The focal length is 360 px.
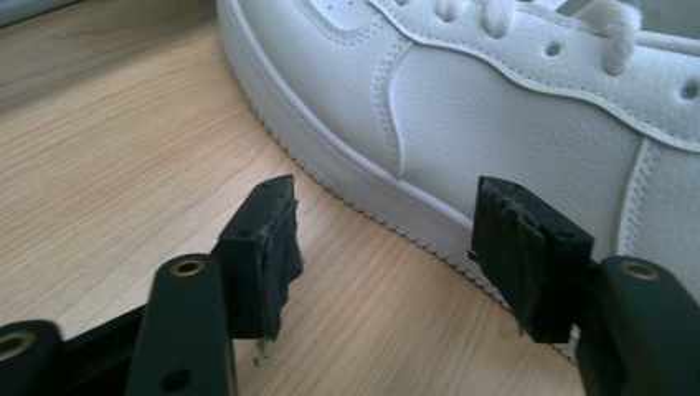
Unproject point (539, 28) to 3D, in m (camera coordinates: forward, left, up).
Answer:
(0.101, -0.054, 0.048)

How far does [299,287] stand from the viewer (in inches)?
5.33

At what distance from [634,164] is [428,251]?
3.22 inches

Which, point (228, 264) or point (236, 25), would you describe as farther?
point (236, 25)

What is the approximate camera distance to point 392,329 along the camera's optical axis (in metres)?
0.138

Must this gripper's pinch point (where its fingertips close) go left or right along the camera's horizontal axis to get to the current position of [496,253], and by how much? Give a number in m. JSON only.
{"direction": "right", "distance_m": 0.024}

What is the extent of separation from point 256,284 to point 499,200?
0.056 m

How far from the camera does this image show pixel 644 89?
8.9cm

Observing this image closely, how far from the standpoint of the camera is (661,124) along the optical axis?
88 mm

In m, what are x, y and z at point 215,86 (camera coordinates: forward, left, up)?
(0.163, 0.062, 0.051)

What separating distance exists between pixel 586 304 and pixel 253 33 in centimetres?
14.1

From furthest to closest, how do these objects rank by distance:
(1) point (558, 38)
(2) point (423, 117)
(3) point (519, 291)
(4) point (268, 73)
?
(4) point (268, 73), (2) point (423, 117), (1) point (558, 38), (3) point (519, 291)

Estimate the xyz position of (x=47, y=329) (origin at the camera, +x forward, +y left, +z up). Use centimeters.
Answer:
(5.8, 5.0, -2.1)

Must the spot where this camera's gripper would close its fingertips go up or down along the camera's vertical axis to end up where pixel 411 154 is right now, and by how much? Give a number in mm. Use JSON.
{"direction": "up", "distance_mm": 23}

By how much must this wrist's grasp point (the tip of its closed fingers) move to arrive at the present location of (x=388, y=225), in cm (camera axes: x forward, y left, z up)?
(4.0, -0.7, -0.4)

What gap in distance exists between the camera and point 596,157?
0.325 ft

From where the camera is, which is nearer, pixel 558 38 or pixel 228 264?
pixel 228 264

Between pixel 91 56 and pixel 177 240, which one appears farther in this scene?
pixel 91 56

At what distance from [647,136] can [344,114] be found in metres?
0.088

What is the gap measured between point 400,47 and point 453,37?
0.017m

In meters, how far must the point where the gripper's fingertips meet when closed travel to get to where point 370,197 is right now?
0.033

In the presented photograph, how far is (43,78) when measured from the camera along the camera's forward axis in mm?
143

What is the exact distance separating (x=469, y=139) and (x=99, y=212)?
0.432 ft

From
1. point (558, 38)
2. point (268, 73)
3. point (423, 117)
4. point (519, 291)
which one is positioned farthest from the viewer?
point (268, 73)

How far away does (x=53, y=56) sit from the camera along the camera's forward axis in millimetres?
148

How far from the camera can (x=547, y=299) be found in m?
0.067

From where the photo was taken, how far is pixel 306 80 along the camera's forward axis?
132 mm
